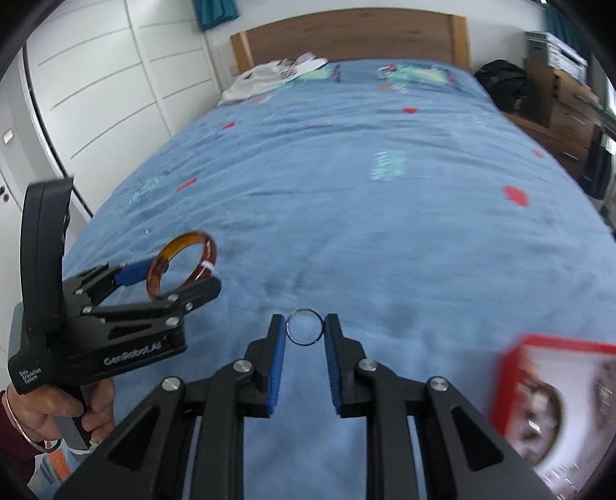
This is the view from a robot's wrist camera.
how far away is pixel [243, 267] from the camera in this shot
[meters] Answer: roughly 0.228 meters
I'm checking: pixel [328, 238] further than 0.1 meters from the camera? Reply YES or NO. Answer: YES
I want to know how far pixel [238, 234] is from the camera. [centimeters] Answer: roughly 25.9 centimeters
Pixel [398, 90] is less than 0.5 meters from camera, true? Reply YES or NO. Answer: NO
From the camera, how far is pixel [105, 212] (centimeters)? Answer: roughly 48.0 centimeters
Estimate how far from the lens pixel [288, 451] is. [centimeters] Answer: roughly 11.6 centimeters
